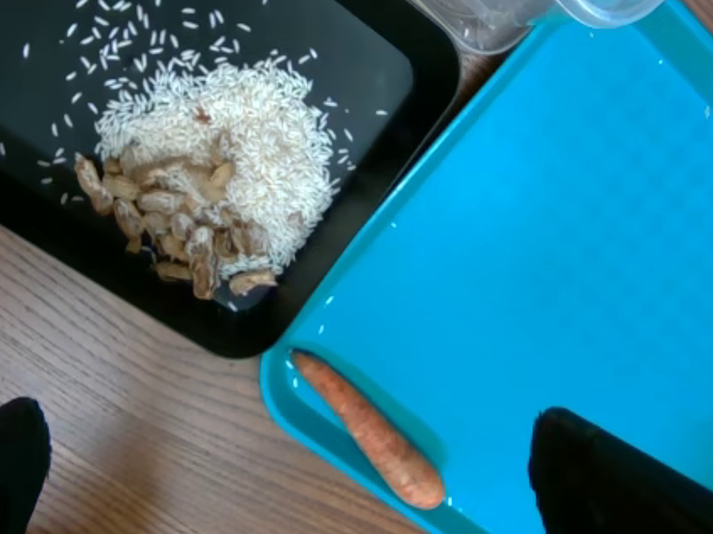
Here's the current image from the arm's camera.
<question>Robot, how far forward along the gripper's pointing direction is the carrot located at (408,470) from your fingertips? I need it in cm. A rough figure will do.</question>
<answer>approximately 15 centimetres</answer>
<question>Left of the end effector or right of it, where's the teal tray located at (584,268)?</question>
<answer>right</answer>
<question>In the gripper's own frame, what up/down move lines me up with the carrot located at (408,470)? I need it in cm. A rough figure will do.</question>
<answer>18 centimetres down</answer>
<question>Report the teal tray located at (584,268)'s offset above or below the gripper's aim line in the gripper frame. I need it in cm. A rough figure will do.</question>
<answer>8 centimetres down</answer>
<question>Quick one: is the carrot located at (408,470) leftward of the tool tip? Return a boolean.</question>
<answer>false</answer>
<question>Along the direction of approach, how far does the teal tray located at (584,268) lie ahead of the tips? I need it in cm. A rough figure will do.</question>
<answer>approximately 20 centimetres</answer>
